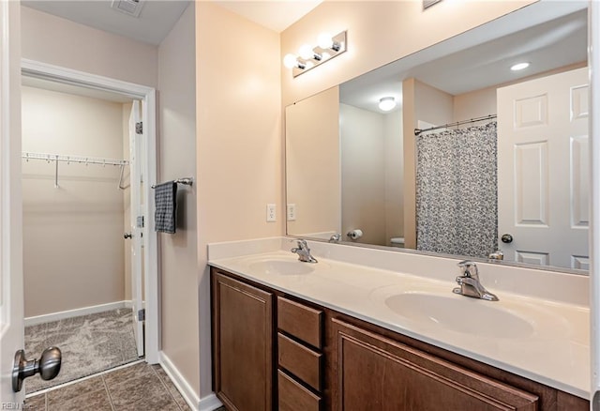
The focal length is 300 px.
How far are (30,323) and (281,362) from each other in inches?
121

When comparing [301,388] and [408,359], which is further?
[301,388]

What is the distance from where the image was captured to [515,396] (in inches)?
24.8

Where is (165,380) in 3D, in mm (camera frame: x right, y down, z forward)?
(-922, 1198, 2057)

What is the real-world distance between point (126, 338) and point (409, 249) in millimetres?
2581

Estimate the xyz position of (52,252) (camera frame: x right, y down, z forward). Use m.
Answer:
(-2.53, 0.48, 3.06)

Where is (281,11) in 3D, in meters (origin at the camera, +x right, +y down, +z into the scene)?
(-0.11, -1.21, 1.87)

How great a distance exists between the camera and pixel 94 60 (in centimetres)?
203

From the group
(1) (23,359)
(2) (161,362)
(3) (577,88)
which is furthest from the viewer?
(2) (161,362)

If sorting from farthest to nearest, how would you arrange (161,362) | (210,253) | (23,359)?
(161,362) → (210,253) → (23,359)

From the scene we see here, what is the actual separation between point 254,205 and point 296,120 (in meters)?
0.64

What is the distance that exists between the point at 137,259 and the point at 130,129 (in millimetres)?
1084

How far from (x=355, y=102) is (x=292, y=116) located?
519 mm

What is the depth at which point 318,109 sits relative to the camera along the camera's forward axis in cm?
192

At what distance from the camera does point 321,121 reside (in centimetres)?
192

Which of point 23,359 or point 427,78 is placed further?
point 427,78

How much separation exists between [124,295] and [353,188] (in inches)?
122

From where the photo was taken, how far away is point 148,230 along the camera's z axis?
2.24m

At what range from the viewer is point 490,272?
1.14 metres

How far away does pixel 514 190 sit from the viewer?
1.12 metres

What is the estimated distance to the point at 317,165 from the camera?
197cm

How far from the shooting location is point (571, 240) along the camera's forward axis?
987 mm

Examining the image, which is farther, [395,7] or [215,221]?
[215,221]
